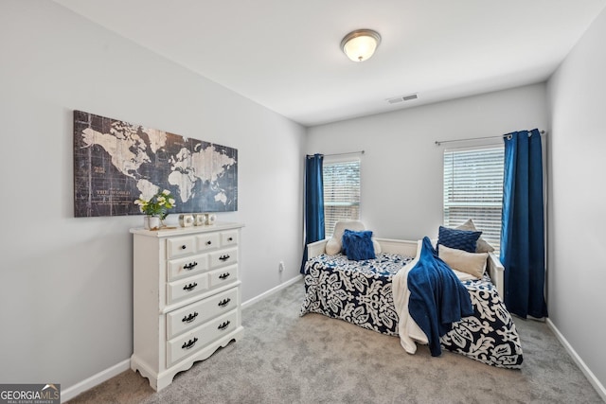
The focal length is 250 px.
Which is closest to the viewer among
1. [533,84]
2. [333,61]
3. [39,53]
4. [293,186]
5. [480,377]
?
[39,53]

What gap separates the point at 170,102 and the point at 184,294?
1.66 meters

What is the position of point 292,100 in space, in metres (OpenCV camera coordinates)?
(-0.14, -1.28, 3.15)

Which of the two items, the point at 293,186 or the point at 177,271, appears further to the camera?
the point at 293,186

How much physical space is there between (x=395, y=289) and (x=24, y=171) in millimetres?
2818

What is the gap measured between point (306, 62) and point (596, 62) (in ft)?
6.92

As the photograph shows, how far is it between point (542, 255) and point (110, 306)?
13.0ft

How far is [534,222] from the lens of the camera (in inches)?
103

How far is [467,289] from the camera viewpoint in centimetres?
209

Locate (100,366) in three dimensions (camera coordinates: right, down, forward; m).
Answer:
(-1.45, 1.18, 1.80)

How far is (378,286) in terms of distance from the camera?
244cm

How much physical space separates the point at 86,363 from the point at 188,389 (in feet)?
2.39

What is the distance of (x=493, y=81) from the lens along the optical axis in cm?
266

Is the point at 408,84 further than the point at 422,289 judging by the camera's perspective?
Yes

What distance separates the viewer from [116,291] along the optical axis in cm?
189

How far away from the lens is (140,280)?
6.17ft

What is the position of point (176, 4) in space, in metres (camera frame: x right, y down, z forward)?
(-0.81, -1.27, 1.60)

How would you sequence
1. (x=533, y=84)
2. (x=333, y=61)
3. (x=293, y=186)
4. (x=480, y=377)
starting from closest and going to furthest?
1. (x=480, y=377)
2. (x=333, y=61)
3. (x=533, y=84)
4. (x=293, y=186)

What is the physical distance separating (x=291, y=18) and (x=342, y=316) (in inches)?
107

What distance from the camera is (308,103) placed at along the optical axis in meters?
3.25

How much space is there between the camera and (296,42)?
78.5 inches

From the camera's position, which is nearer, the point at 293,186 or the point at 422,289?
the point at 422,289

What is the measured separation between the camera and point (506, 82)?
105 inches
